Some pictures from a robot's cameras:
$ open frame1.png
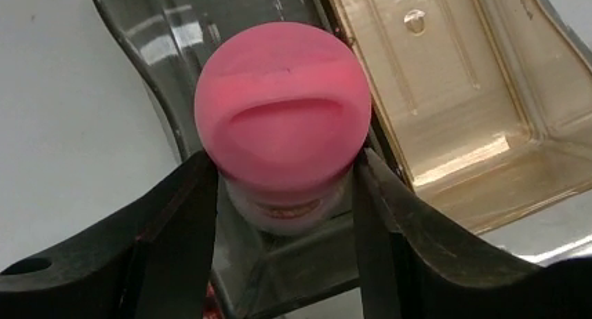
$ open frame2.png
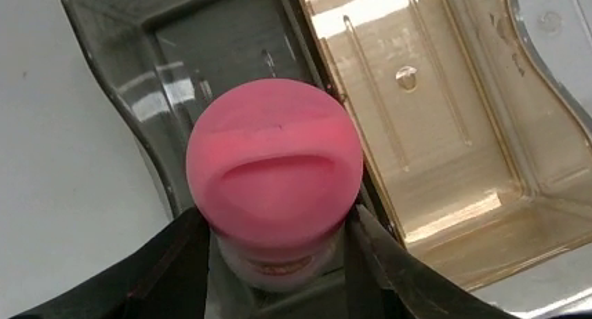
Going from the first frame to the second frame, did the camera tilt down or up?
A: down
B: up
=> B
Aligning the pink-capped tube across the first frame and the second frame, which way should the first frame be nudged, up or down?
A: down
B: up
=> A
